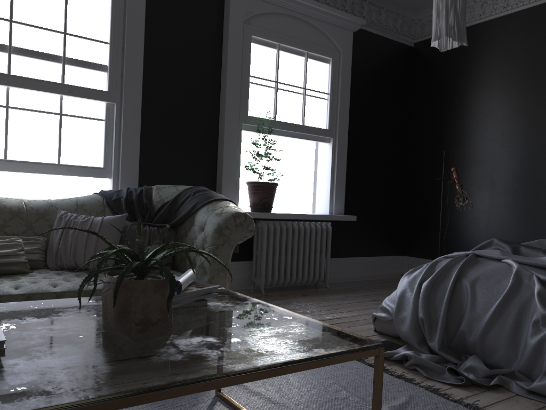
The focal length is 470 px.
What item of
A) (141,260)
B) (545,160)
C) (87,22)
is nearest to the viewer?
(141,260)

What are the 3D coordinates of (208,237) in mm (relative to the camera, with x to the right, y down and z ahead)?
(-476, 169, 3501)

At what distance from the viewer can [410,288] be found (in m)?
3.57

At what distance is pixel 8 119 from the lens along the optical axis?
4.07 metres

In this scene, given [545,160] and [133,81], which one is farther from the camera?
[545,160]

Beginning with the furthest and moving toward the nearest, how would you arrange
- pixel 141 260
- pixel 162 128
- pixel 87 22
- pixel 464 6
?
1. pixel 162 128
2. pixel 87 22
3. pixel 464 6
4. pixel 141 260

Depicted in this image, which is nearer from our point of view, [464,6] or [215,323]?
[215,323]

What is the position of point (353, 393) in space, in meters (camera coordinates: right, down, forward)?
(0.44, 0.97, 2.55)

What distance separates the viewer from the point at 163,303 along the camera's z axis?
1.48m

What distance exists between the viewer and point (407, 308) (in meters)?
3.45

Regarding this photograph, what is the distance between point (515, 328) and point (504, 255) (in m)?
0.75

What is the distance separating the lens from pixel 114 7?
4.47 meters

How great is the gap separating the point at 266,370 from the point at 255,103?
14.7ft

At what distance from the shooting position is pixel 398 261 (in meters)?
7.08

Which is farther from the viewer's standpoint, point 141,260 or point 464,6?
point 464,6

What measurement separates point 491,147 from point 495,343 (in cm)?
379

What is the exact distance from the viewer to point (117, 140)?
14.9 feet

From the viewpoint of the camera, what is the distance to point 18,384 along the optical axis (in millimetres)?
1084

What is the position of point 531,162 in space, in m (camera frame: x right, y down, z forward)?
(3.08, -0.62, 5.63)

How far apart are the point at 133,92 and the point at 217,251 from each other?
2.07 meters

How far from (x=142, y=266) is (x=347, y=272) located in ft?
17.1

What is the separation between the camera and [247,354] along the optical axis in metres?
1.38

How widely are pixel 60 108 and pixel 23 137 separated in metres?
0.41
